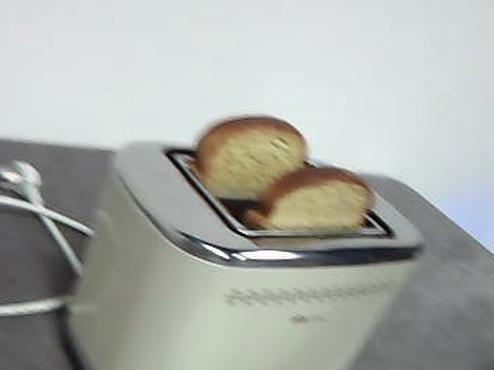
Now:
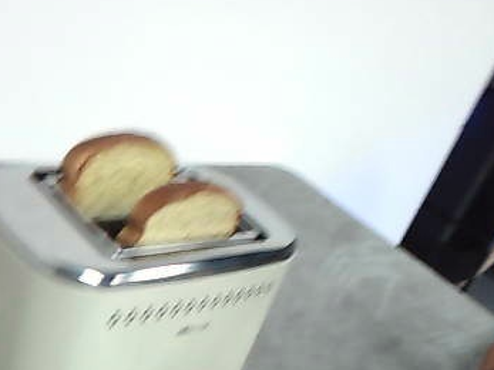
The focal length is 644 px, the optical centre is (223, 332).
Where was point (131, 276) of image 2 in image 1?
[257, 255]
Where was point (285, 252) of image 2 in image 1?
[411, 252]
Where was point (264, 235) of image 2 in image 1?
[390, 233]
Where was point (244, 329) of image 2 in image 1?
[356, 326]
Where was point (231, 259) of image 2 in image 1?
[356, 252]
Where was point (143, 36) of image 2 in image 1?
[273, 32]
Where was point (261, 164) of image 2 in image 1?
[373, 172]
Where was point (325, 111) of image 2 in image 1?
[446, 124]
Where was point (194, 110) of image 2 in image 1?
[313, 111]
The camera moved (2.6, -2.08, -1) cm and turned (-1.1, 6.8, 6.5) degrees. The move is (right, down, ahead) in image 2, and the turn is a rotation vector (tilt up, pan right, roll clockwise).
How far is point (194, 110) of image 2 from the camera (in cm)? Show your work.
Same point in image 1: (313, 111)
Lens distortion: small
Corrected for the turn = (313, 111) rotated by (1.1, -6.8, -6.5) degrees = (210, 94)
Disparity in x = 210 - 194 = 16 px
Pixels from centre = 210 - 223 = -13 px
Depth = (focal length * move right - pixels from centre * move ahead) / disparity = (644 * 2.6 - (-13) * (-1)) / 16 = (1674.4 - 13) / 16 = 1661.4 / 16 = 103.8 cm
